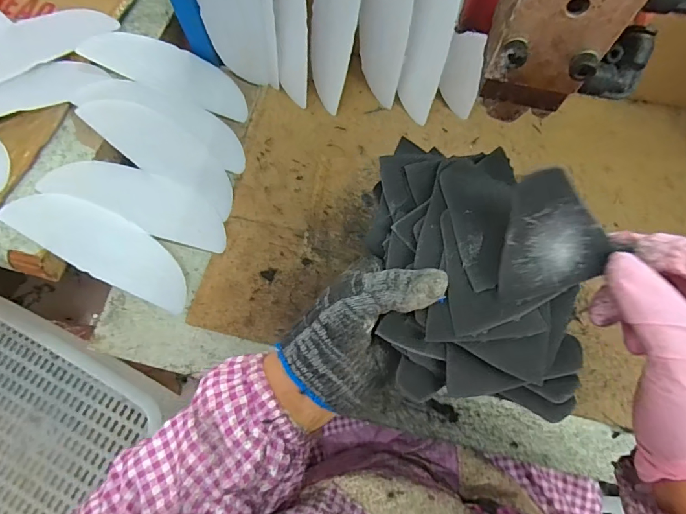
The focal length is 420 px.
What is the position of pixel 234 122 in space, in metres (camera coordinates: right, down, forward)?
(-0.136, -0.169, 0.529)

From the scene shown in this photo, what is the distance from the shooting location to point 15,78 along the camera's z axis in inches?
18.83

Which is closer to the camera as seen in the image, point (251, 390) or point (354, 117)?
point (251, 390)

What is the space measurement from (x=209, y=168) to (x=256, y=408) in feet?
1.069

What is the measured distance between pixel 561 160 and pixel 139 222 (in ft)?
1.603

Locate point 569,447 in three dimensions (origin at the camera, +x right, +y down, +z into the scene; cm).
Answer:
(21.8, 18.3, 41.3)

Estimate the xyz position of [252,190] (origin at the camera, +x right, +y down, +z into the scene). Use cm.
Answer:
(-10.7, -7.9, 50.1)

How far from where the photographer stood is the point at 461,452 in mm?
460

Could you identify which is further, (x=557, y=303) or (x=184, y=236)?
(x=184, y=236)

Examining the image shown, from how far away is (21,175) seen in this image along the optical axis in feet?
1.494

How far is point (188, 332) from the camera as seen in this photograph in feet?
1.516

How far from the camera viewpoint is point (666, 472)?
0.214 m

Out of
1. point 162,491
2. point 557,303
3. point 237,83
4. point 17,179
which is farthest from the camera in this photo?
point 237,83

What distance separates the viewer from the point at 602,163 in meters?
0.498

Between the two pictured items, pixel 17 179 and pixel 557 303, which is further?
pixel 17 179

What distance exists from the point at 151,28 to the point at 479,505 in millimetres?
638

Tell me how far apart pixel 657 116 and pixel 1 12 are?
81.8 centimetres

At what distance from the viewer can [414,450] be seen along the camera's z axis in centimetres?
47.9

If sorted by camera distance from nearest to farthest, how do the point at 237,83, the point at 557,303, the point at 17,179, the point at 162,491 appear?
the point at 557,303 < the point at 162,491 < the point at 17,179 < the point at 237,83

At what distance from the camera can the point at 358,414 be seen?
0.425 meters

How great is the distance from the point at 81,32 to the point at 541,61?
556 millimetres

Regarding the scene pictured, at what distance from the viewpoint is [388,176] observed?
10.55 inches

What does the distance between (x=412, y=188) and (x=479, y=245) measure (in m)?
0.054
